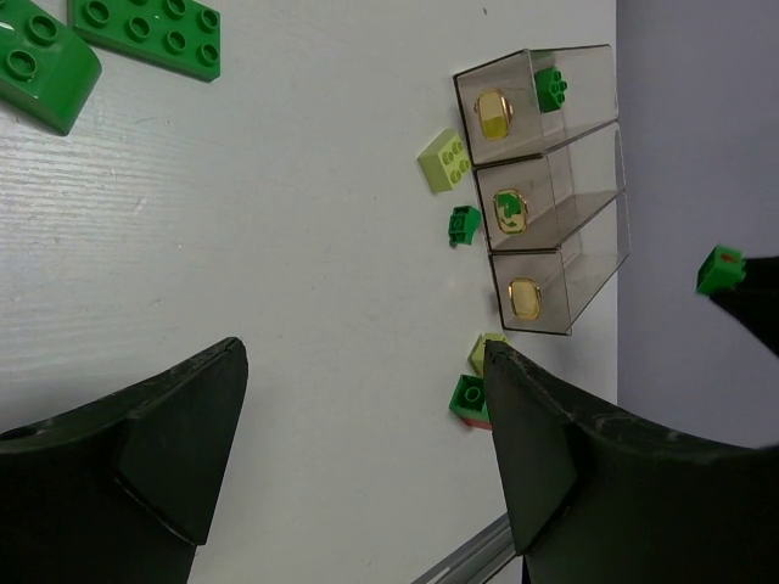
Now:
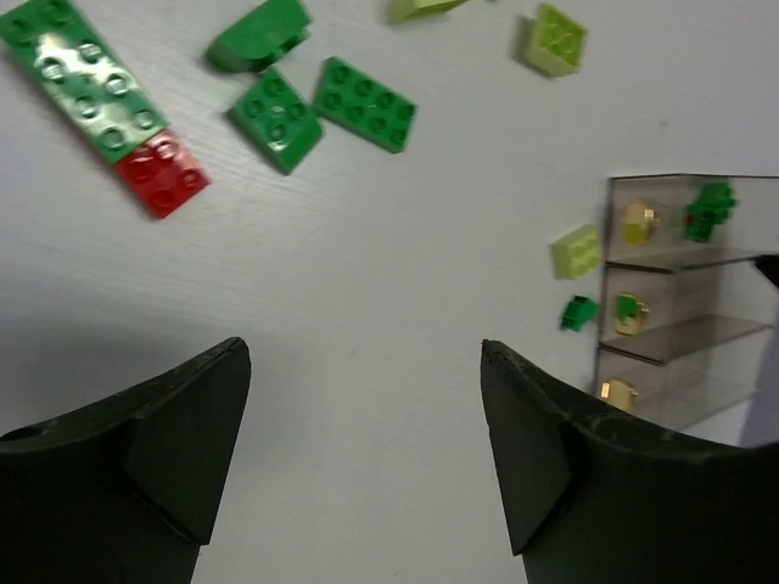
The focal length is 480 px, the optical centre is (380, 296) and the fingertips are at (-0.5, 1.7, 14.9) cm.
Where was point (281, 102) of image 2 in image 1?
[10, 18]
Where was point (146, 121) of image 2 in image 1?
out of view
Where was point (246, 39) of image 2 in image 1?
out of view
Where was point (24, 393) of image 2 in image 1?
out of view
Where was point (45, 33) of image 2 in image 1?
out of view
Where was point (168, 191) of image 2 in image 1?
out of view
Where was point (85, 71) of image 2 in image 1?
out of view
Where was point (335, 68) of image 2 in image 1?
out of view
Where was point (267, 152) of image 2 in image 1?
[19, 103]
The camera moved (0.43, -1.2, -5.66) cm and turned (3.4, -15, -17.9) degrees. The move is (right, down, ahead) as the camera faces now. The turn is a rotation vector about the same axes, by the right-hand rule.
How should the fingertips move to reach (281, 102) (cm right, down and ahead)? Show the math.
Same point in image 1: (10, 18)
Lens distortion: small
Corrected for the turn = (10, 18) rotated by (-3.4, 15, 17.9) degrees = (265, 19)
Shift in y = 19 − 102 = -83 px
Pixels from centre = 19 − 296 = -277 px
Depth = (focal length × move down − pixels from centre × move ahead) / shift = (480 × (-1.2) − (-277) × (-5.66)) / (-83) = (-576 − 1567.82) / (-83) = -2143.82 / (-83) = 25.8 cm
Right of the camera = (x − centre x) × depth / focal length = (281 − 380) × 25.8 / 480 = -5.3 cm
Down from the camera = (y − centre y) × depth / focal length = (102 − 296) × 25.8 / 480 = -10.4 cm
Offset = (right, down, depth) − fingertips = (-5.3, -10.4, 25.8) − (-0.5, 1.7, 14.9) = (-4.8, -12.1, 10.9) cm
Between the fingers? no
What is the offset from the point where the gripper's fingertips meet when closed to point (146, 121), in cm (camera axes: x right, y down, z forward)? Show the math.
Same point in image 1: out of view, so can't triangulate
Depth by eye ≈ 21.5 cm
Right of the camera ≈ -10.6 cm
Down from the camera ≈ -8.0 cm
Offset = (right, down, depth) − fingertips = (-10.6, -8.0, 21.5) − (-0.5, 1.7, 14.9) = (-10.1, -9.7, 6.6) cm
Between the fingers? no
